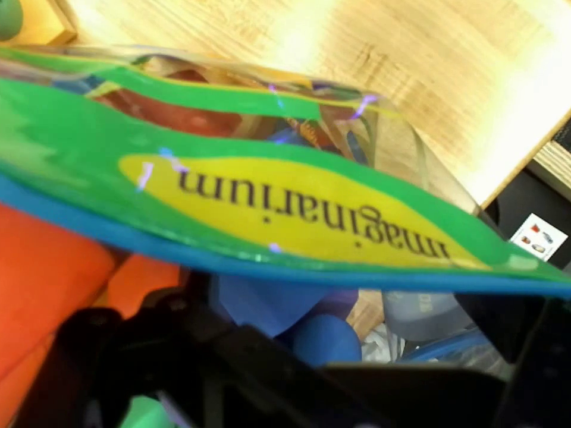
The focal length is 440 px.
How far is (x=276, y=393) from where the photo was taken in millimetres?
78

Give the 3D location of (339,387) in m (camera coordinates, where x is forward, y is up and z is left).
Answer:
(0.078, -0.031, -0.009)

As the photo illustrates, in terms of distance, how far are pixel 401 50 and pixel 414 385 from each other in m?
0.290

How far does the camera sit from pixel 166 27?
33.2 centimetres

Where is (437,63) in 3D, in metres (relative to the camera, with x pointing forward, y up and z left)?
(0.330, 0.111, -0.111)

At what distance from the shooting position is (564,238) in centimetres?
81.9

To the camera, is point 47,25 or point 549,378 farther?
point 47,25

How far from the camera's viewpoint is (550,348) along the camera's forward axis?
95 millimetres

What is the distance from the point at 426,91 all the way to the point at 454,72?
2.3cm

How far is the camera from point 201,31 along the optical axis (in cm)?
33.2

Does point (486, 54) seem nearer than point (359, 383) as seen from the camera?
No

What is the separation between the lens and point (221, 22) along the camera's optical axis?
0.330 metres

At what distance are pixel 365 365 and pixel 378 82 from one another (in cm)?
27.7

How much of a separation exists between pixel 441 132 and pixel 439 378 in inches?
10.95

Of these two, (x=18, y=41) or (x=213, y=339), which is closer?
(x=213, y=339)

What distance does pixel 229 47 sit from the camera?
33.3 cm

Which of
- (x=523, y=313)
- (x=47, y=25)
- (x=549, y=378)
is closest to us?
(x=549, y=378)

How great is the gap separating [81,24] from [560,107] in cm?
36.8

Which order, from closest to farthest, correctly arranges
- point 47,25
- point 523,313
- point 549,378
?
point 549,378 → point 523,313 → point 47,25

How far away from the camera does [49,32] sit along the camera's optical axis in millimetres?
318

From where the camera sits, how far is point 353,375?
9.2 cm

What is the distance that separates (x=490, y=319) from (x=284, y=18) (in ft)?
0.875

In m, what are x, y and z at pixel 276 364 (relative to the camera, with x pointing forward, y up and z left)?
(0.086, -0.029, 0.002)
